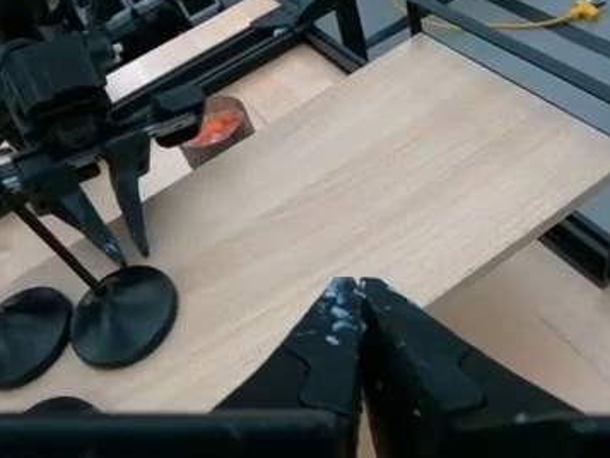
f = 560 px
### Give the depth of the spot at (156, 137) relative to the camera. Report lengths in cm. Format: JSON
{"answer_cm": 39.4}

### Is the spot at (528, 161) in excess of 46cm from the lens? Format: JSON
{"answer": false}

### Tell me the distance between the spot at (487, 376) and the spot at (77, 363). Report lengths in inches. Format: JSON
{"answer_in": 12.2}

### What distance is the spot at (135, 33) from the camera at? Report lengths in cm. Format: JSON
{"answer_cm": 221.5}

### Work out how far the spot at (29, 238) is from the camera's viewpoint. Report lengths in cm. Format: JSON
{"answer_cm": 63.7}

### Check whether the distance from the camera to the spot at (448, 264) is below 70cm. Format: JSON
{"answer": true}

